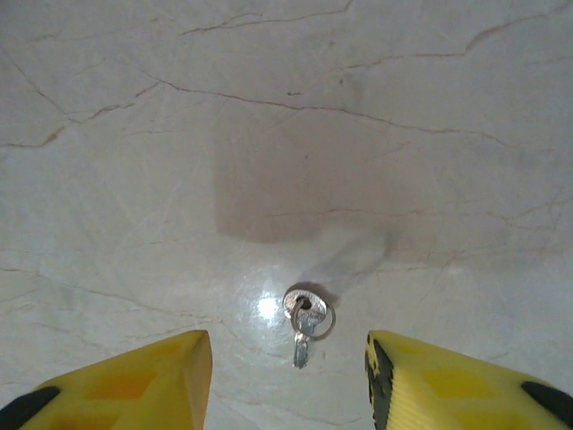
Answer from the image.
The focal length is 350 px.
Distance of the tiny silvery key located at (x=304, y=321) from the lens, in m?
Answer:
It's roughly 0.127m from the lens.
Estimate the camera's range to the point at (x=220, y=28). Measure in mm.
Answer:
103mm, roughly.
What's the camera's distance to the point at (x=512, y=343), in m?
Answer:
0.117m, roughly.
